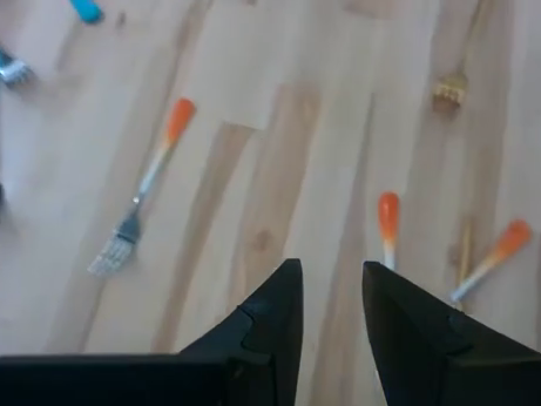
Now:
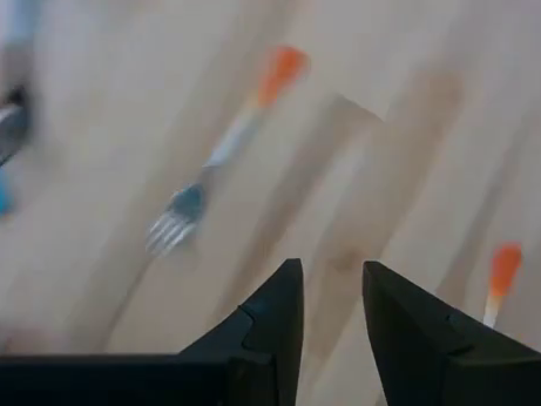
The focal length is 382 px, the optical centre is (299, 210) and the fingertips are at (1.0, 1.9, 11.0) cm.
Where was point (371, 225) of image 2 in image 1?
[274, 211]
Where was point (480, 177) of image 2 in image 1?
[349, 151]
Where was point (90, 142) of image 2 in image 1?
[46, 203]
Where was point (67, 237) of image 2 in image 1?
[36, 282]
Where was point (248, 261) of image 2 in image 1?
[183, 263]
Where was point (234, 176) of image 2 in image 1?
[159, 199]
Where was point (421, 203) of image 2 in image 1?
[309, 183]
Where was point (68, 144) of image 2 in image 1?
[29, 209]
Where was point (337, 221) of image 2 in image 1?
[247, 214]
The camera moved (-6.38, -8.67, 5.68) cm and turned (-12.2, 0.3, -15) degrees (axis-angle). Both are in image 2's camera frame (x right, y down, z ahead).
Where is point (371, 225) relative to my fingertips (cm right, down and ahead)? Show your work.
Same point in image 1: (274, 211)
Lens distortion: small
Without the rotation = (274, 211) rotated by (12.2, -0.3, 15) degrees = (283, 122)
Disparity in y = 122 − 225 = -103 px
Pixels from centre = 122 − 210 = -88 px
Depth = (focal length × move down − pixels from centre × move ahead) ÷ disparity = (382 × (-8.67) − (-88) × 5.68) ÷ (-103) = (-3311.94 − (-499.84)) ÷ (-103) = -2812.1 ÷ (-103) = 27.3 cm
Right of the camera = (x − centre x) × depth ÷ focal length = (371 − 299) × 27.3 ÷ 382 = 5.1 cm
Down from the camera = (y − centre y) × depth ÷ focal length = (225 − 210) × 27.3 ÷ 382 = 1.1 cm
From the fingertips = (right, down, depth) − fingertips = (5.1, 1.1, 27.3) − (1.0, 1.9, 11.0) = (4.1, -0.8, 16.3) cm
If I closed now, would that point be between the fingertips? no
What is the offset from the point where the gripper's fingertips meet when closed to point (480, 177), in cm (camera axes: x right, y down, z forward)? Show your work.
Same point in image 1: (349, 151)
Lens distortion: small
Without the rotation = (349, 151) rotated by (12.2, -0.3, 15) degrees = (375, 81)
Disparity in x = 375 − 480 = -105 px
Pixels from centre = 375 − 299 = 76 px
Depth = (focal length × move right − pixels from centre × move ahead) ÷ disparity = (382 × (-6.38) − 76 × 5.68) ÷ (-105) = (-2437.16 − 431.68) ÷ (-105) = -2868.84 ÷ (-105) = 27.3 cm
Right of the camera ≈ 13.1 cm
Down from the camera ≈ -2.3 cm
From the fingertips = (right, down, depth) − fingertips = (13.1, -2.3, 27.3) − (1.0, 1.9, 11.0) = (12.1, -4.2, 16.3) cm
If I closed now, would that point be between the fingertips? no
